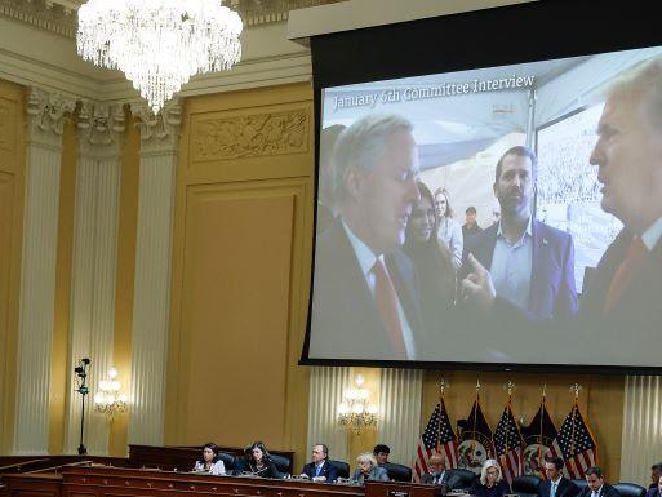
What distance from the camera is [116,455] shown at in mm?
17608

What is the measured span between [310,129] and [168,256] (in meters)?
2.89

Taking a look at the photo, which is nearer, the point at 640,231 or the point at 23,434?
the point at 640,231

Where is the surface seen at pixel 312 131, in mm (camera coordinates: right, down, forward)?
(-242, -1587, 16478)

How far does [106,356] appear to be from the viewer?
1793cm

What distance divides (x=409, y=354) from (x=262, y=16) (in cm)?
541

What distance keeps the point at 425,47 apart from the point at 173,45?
5265 millimetres

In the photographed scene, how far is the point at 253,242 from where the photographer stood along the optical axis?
55.5 feet

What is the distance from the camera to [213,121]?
1764 centimetres

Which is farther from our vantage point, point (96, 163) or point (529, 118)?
point (96, 163)

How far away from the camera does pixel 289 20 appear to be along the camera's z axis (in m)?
16.5

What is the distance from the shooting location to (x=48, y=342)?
17432mm

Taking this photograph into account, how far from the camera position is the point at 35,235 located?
17.4 metres

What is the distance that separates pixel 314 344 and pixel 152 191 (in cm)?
380

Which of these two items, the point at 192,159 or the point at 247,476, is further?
the point at 192,159

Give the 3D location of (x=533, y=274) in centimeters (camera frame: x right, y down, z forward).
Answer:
(236, 30, 1402)

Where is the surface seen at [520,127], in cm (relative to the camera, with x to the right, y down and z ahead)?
(226, -144, 1440)

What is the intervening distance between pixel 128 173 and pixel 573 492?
9236mm

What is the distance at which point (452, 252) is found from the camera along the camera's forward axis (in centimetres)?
1472

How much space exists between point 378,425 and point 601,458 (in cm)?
302

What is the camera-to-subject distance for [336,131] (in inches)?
627
